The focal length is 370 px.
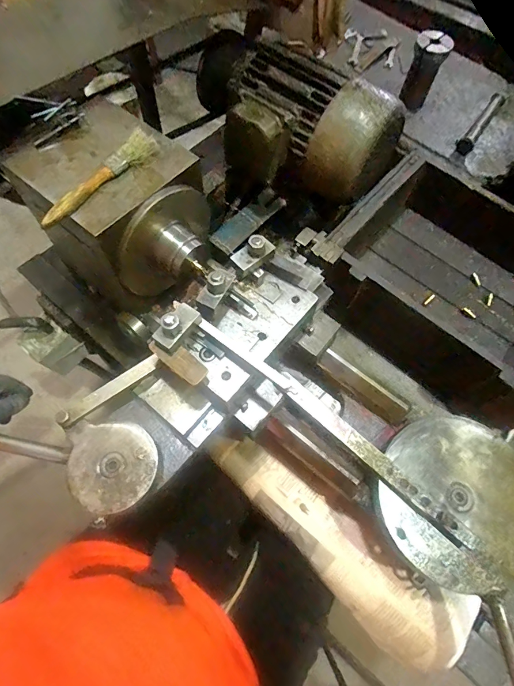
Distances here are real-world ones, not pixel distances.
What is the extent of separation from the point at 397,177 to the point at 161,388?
544 mm

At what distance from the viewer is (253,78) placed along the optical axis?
586mm

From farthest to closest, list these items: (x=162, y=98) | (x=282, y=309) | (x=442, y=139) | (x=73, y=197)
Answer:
(x=162, y=98) > (x=442, y=139) > (x=282, y=309) > (x=73, y=197)

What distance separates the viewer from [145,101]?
647mm

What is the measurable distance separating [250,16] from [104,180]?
0.566 metres

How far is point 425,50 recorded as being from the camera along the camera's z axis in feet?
2.204

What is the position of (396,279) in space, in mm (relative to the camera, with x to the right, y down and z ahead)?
(258, -118, 686)

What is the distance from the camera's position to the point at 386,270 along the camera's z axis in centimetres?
69.4

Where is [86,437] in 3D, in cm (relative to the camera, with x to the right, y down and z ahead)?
(-19.2, 10.7, 41.6)

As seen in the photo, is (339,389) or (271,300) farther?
(339,389)

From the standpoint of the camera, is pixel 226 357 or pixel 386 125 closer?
pixel 226 357

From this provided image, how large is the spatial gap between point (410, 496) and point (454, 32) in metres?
1.070

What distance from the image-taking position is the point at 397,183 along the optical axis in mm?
648

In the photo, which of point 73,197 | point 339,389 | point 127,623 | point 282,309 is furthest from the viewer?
point 339,389

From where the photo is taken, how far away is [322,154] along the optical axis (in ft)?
1.866

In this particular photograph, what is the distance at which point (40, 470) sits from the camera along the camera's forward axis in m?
1.262

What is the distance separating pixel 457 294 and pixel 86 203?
62.2 centimetres

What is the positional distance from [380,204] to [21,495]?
1395 millimetres

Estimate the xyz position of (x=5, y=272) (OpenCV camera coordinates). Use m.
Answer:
(-1.120, -0.312, 1.646)

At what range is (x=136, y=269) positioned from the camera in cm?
45.9

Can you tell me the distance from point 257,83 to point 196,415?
20.64 inches

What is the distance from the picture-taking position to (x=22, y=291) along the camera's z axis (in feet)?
4.930
